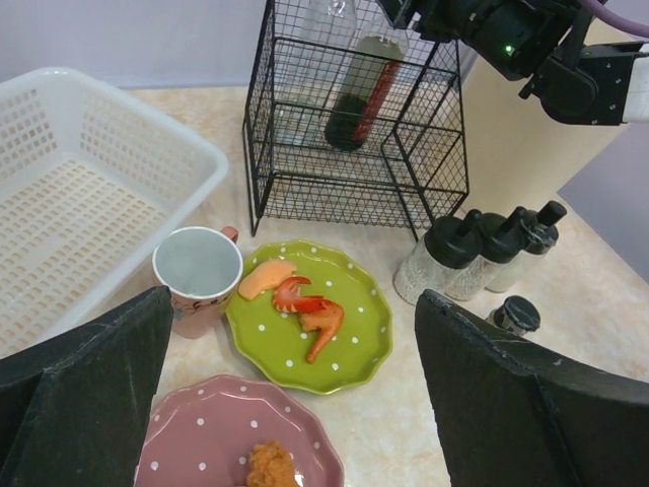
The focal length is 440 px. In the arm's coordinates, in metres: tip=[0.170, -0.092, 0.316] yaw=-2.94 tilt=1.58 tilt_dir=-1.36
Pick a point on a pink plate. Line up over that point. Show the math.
Pink plate: pixel (229, 413)
Where the gripper would land: below the image
Error right in the image ≈ 0.012 m
Error up in the image ≈ 0.067 m
Image right, in the arm's axes = (cos(yaw), sin(yaw)) = (cos(-2.94), sin(-2.94)) = (-0.980, -0.200)
Image up, in the arm's axes = (-sin(yaw), cos(yaw)) = (0.200, -0.980)
Move = error right × image right + error up × image up = 0.012 × (-0.980, -0.200) + 0.067 × (0.200, -0.980) = (0.002, -0.068) m
Goal = tip + move = (0.170, -0.092) + (0.002, -0.068) = (0.172, -0.160) m
Distance to move = √(0.002² + (-0.068)²) = 0.068 m
Already lined up (within 0.02 m)? 0.068 ≥ 0.02, so no
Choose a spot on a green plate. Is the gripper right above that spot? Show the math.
Green plate: pixel (271, 340)
Where the gripper would land: below the image
Error right in the image ≈ 0.049 m
Error up in the image ≈ 0.148 m
Image right, in the arm's axes = (cos(yaw), sin(yaw)) = (cos(-2.94), sin(-2.94)) = (-0.980, -0.200)
Image up, in the arm's axes = (-sin(yaw), cos(yaw)) = (0.200, -0.980)
Move = error right × image right + error up × image up = 0.049 × (-0.980, -0.200) + 0.148 × (0.200, -0.980) = (-0.018, -0.155) m
Goal = tip + move = (0.170, -0.092) + (-0.018, -0.155) = (0.152, -0.247) m
Distance to move = √((-0.018)² + (-0.155)²) = 0.156 m
Lined up (within 0.02 m)? 0.156 ≥ 0.02, so no
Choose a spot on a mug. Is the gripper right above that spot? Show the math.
Mug: pixel (197, 256)
Where the gripper would land: below the image
Error right in the image ≈ -0.041 m
Error up in the image ≈ 0.197 m
Image right, in the arm's axes = (cos(yaw), sin(yaw)) = (cos(-2.94), sin(-2.94)) = (-0.980, -0.200)
Image up, in the arm's axes = (-sin(yaw), cos(yaw)) = (0.200, -0.980)
Move = error right × image right + error up × image up = -0.041 × (-0.980, -0.200) + 0.197 × (0.200, -0.980) = (0.080, -0.185) m
Goal = tip + move = (0.170, -0.092) + (0.080, -0.185) = (0.250, -0.277) m
Distance to move = √(0.080² + (-0.185)²) = 0.202 m
Lined up (within 0.02 m)? 0.202 ≥ 0.02, so no
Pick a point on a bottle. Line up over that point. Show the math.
Bottle: pixel (447, 249)
Where the gripper would land: below the image
Error right in the image ≈ 0.227 m
Error up in the image ≈ 0.233 m
Image right, in the arm's axes = (cos(yaw), sin(yaw)) = (cos(-2.94), sin(-2.94)) = (-0.980, -0.200)
Image up, in the arm's axes = (-sin(yaw), cos(yaw)) = (0.200, -0.980)
Move = error right × image right + error up × image up = 0.227 × (-0.980, -0.200) + 0.233 × (0.200, -0.980) = (-0.176, -0.274) m
Goal = tip + move = (0.170, -0.092) + (-0.176, -0.274) = (-0.006, -0.366) m
Distance to move = √((-0.176)² + (-0.274)²) = 0.326 m
Already lined up (within 0.02 m)? 0.326 ≥ 0.02, so no
